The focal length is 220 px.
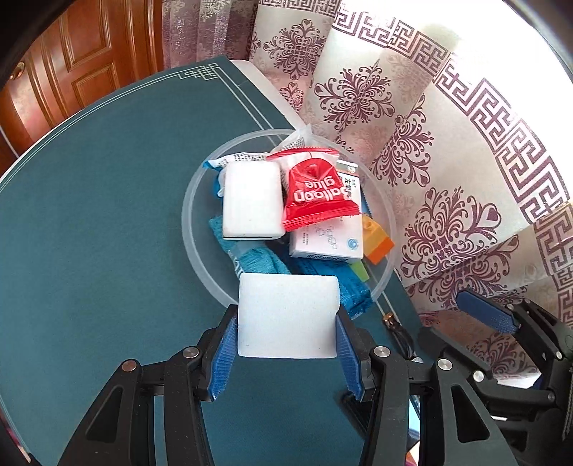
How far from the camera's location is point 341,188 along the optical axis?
164 millimetres

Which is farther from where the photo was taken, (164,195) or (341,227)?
(164,195)

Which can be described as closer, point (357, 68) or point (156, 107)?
point (357, 68)

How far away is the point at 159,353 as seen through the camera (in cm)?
16.7

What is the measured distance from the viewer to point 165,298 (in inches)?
7.28

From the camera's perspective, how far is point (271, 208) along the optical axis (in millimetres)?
158

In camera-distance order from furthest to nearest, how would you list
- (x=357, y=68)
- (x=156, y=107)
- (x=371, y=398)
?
1. (x=156, y=107)
2. (x=357, y=68)
3. (x=371, y=398)

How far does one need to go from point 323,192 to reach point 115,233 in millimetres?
221

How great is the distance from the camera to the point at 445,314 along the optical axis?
0.254m

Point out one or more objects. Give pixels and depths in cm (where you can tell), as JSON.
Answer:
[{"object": "clear bowl", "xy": [186, 214]}, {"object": "white foam block", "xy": [288, 315], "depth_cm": 10.5}, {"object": "white case", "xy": [250, 200], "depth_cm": 15.7}, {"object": "white medicine box", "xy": [328, 238], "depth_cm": 18.1}]

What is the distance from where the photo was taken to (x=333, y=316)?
0.108 meters

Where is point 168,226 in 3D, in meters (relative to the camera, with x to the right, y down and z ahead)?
(-0.125, -0.026, 0.206)

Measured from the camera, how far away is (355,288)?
0.576 feet

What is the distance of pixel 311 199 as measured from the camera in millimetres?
157

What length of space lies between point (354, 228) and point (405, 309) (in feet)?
0.449

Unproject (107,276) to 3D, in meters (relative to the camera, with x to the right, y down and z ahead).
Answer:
(-0.189, 0.026, 0.173)

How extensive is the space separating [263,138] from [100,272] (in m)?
0.238

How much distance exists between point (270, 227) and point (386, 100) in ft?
0.901
